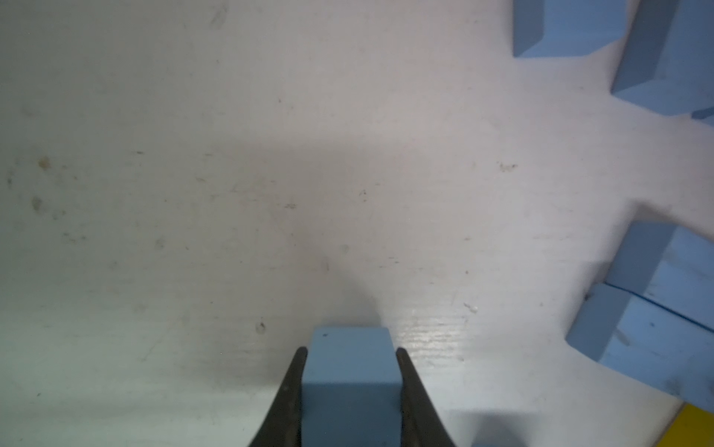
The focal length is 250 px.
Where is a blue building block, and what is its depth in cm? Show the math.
Location: (350, 374)
Edges: (302, 386), (401, 387)
Size in the image = √((401 − 302)² + (387 − 386)²) = 99 px
True size ≈ 2.9 cm
Depth = focal length × true size ÷ size in the image = 250 × 2.9 ÷ 99 = 7.3 cm
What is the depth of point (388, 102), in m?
0.095
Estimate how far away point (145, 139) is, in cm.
9.2
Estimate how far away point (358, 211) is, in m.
0.099
